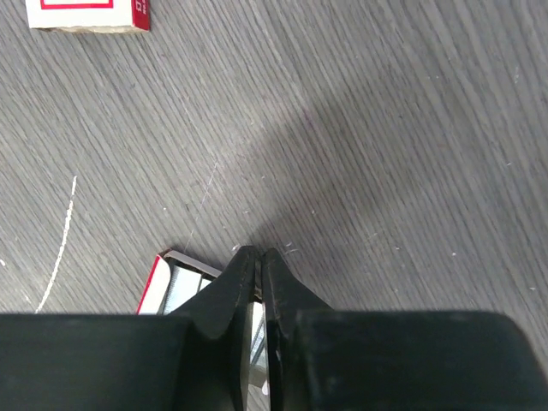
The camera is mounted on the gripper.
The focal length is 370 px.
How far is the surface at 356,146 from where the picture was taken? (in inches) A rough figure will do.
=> ~5 inches.
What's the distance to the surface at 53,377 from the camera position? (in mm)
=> ~30 millimeters.
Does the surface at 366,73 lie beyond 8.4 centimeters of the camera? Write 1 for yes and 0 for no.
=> 1
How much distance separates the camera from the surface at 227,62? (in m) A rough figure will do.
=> ~0.13 meters.
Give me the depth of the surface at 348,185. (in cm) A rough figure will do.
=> ~14 centimeters.
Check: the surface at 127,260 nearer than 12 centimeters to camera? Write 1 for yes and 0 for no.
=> 0
